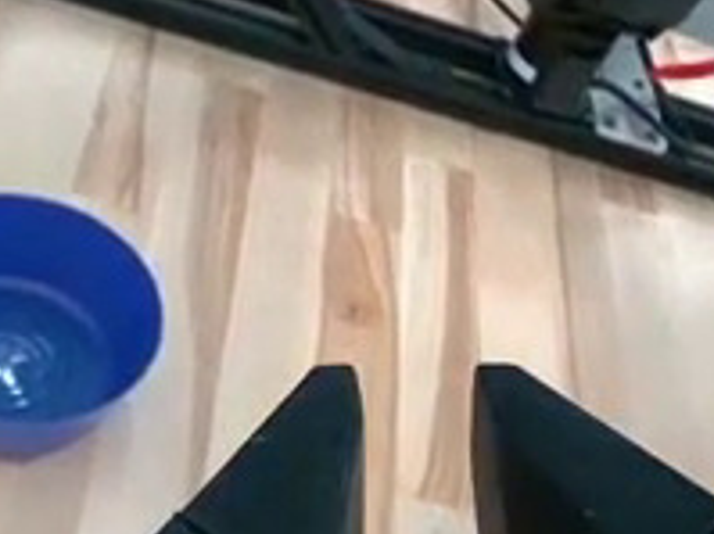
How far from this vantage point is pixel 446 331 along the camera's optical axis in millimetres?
611

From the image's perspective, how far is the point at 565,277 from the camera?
67.0 centimetres

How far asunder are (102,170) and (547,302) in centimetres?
25.3

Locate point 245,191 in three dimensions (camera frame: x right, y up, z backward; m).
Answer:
(-0.061, 0.041, -0.629)

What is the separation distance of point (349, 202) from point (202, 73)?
4.71 inches

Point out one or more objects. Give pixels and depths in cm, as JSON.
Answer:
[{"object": "table", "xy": [414, 453], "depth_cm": 55.2}]

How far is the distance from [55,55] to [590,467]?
610 millimetres

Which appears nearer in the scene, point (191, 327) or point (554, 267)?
point (191, 327)

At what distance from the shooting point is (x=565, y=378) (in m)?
0.619

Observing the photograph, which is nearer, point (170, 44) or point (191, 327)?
point (191, 327)

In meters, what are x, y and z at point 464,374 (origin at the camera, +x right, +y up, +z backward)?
(0.054, -0.054, -0.596)

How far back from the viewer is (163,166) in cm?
62.0

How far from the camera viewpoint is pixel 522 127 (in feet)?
2.420

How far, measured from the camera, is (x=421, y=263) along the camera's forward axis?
2.098 feet

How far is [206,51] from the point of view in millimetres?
696

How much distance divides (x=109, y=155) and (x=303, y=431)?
0.543 m

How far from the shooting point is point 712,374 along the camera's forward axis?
26.02 inches
